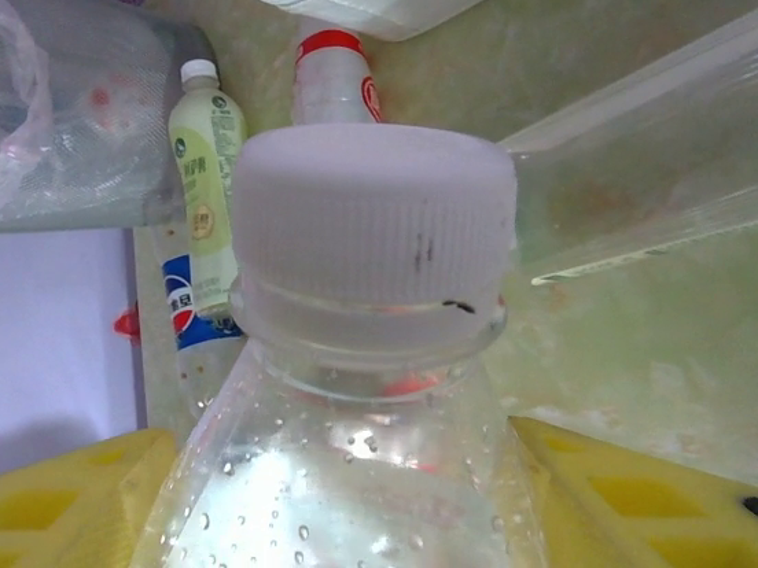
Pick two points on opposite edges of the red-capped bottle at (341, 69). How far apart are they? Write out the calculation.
Physical size ~ 4.5 cm
Edge pixels: (296, 71), (370, 69)
Apparent size = sqrt((370 - 296)**2 + (71 - 69)**2) = 74 px
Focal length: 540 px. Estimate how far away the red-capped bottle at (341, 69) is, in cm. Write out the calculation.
Distance = focal length * physical size / apparent size = 540 * 4.5 / 74 = 32.8 cm
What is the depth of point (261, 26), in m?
0.45
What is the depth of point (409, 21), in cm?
29.3
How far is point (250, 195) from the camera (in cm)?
7.8
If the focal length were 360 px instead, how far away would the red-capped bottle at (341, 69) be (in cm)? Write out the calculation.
Distance = focal length * physical size / apparent size = 360 * 4.5 / 74 = 21.9 cm
